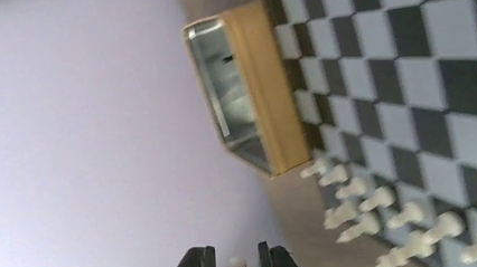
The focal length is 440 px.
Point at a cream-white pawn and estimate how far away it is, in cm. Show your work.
Location: (367, 226)
Endpoints: (341, 232), (378, 221)
Size in the image = sqrt((378 - 341)**2 + (232 - 221)**2) = 39 px
True size ~ 3.5 cm
Distance = focal length * true size / size in the image = 440 * 3.5 / 39 = 39.5 cm
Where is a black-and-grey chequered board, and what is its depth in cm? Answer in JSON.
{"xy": [419, 30], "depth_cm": 24.6}
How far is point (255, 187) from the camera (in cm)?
78.2
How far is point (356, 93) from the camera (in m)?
0.329
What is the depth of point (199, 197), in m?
0.761
